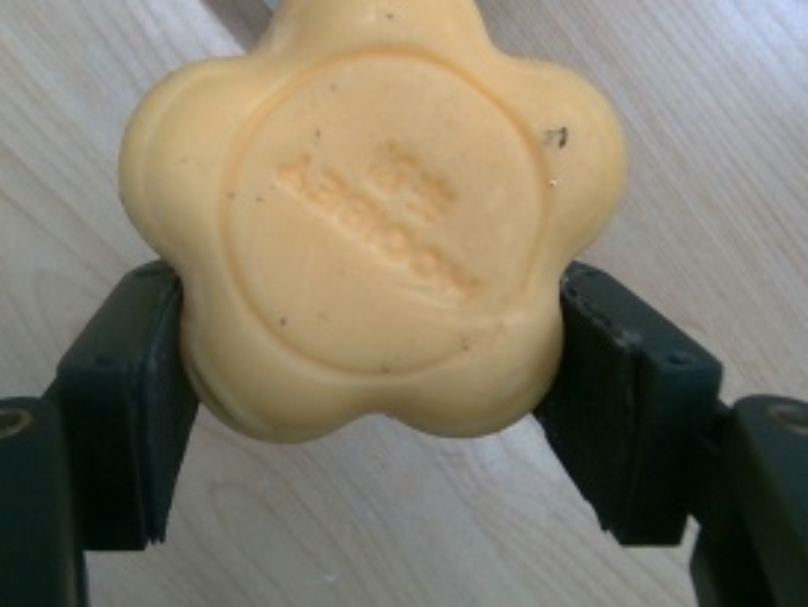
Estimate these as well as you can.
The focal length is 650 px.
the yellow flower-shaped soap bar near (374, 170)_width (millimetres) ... 57
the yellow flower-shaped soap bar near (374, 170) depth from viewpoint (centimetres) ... 7
